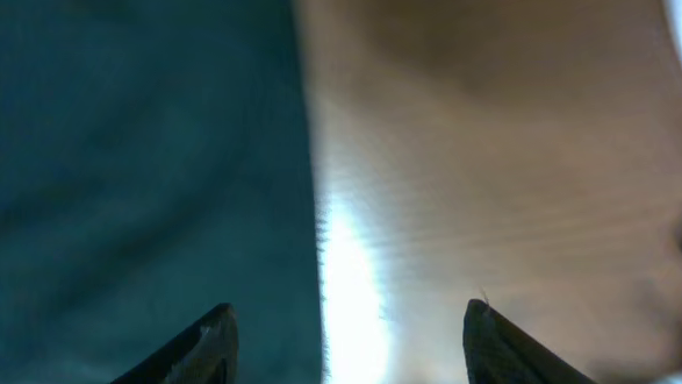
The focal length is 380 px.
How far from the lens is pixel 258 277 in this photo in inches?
7.77

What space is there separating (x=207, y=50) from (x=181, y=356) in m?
0.140

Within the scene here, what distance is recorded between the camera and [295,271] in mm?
195

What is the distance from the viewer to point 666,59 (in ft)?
0.504

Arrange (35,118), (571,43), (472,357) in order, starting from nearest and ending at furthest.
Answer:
(472,357) → (571,43) → (35,118)

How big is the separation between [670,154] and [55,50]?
28.1 centimetres

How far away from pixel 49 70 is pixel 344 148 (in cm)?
14.1

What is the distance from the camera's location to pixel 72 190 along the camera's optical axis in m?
0.192

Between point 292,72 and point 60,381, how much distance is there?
0.758 ft

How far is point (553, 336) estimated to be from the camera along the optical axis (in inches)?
7.62

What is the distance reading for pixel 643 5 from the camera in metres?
0.149

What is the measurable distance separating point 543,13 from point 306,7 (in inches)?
3.87

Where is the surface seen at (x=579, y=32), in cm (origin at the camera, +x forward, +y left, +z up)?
(15.3, -9.9, 6.6)

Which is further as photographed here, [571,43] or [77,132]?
[77,132]

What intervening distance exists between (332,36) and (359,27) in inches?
0.47

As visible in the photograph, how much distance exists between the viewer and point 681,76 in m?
0.155

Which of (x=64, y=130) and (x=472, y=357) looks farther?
(x=64, y=130)

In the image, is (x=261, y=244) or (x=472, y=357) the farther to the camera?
(x=261, y=244)

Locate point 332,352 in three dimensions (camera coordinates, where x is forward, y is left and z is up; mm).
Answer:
(207, 4, -88)

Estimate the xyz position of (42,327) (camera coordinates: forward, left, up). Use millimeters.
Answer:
(218, 172, -78)

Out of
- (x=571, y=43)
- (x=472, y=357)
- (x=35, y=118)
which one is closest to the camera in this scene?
(x=472, y=357)

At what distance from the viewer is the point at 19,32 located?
17.2cm

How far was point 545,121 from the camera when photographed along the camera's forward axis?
0.164 meters
